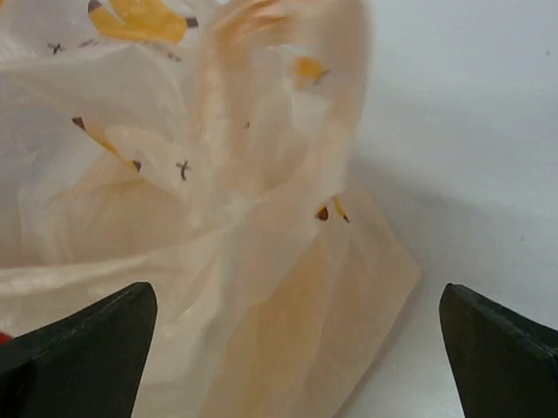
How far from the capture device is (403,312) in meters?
0.264

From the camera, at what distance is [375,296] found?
0.275 metres

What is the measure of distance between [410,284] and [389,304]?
0.016m

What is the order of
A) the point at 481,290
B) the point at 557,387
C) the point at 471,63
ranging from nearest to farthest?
the point at 557,387 < the point at 481,290 < the point at 471,63

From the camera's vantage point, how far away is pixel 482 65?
310mm

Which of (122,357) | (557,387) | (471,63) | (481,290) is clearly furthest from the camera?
(471,63)

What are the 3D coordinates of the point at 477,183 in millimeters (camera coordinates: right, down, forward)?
(117, -15, 275)

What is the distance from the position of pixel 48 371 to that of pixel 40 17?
0.245m

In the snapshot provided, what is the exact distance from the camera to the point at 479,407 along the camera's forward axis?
0.369ft

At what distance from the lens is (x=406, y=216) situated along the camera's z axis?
28.9cm

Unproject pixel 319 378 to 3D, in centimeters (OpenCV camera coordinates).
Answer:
(2.4, 9.7, 26.8)

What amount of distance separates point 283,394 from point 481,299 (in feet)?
0.566

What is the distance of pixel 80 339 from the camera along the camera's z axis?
0.329ft

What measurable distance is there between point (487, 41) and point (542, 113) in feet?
0.235

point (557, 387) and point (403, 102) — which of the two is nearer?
point (557, 387)

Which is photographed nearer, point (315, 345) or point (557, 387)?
point (557, 387)

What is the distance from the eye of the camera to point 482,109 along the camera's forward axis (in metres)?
0.296

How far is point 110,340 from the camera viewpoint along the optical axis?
115mm

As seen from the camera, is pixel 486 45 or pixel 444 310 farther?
pixel 486 45

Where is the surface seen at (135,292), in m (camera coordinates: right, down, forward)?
(-0.041, 0.024, 0.136)

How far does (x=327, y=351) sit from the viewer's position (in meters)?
0.273

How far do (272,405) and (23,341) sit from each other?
192 millimetres

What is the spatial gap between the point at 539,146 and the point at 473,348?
0.636 feet
